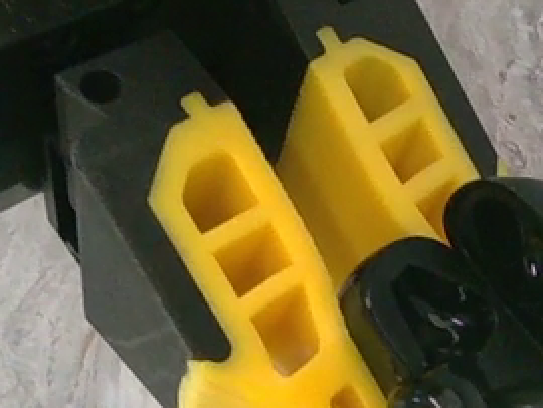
In this image, the depth of the point at x=407, y=350 is roughly 110 mm.
Out of the point at x=487, y=9 and the point at x=29, y=394, the one further from the camera is the point at x=487, y=9.
For the point at x=240, y=49 versus the point at x=541, y=274, the deeper object is the point at x=240, y=49.
Seen from the camera, the point at x=533, y=220 lies at a depth of 117 mm.
